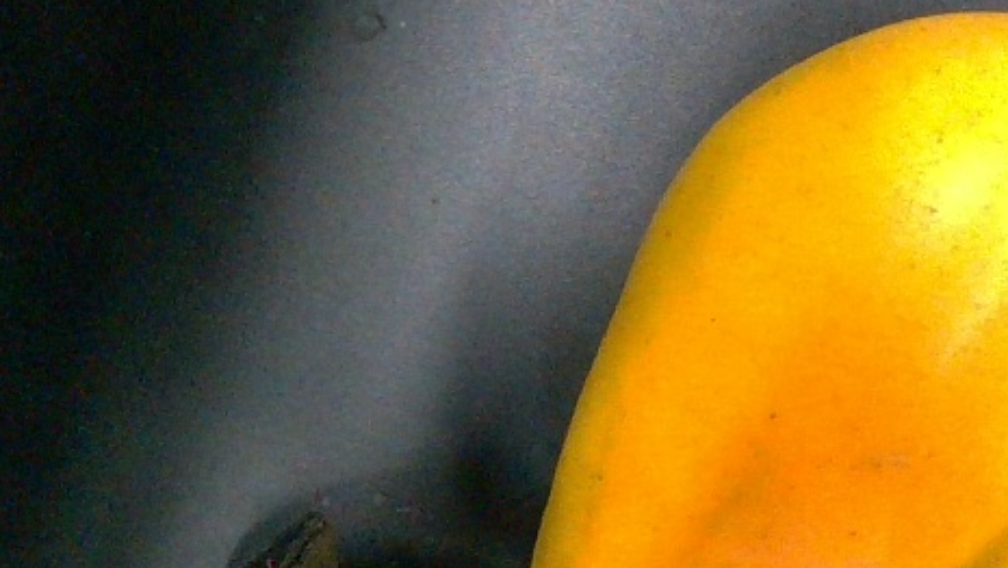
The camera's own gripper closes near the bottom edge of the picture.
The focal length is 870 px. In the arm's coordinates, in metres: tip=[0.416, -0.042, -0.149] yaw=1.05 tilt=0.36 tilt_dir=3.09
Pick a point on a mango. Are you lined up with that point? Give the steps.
Mango: at (855, 391)
Where the gripper would land: (686, 549)
Gap right in the picture ≈ 0.018 m
Gap up in the picture ≈ 0.021 m
Picture right, in the arm's axes = (cos(yaw), sin(yaw)) = (cos(1.05), sin(1.05)) = (0.498, 0.867)
Picture up, in the arm's axes = (-sin(yaw), cos(yaw)) = (-0.867, 0.498)
Move = gap right * picture right + gap up * picture up = 0.018 * (0.498, 0.867) + 0.021 * (-0.867, 0.498) = (-0.009, 0.026) m
Target = tip + move = (0.416, -0.042) + (-0.009, 0.026) = (0.407, -0.016) m
Length of the move = sqrt((-0.009)^2 + 0.026^2) = 0.028 m
Lined up (within 0.02 m)? 0.028 >= 0.02, so no
